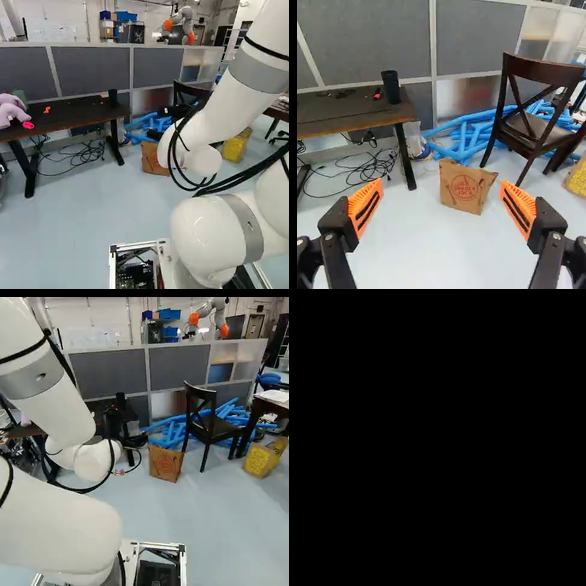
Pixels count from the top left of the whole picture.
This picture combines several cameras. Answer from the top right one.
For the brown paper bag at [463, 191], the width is 32.4 cm.
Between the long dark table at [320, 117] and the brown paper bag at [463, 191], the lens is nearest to the long dark table.
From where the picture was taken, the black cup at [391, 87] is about 80.5 cm away.
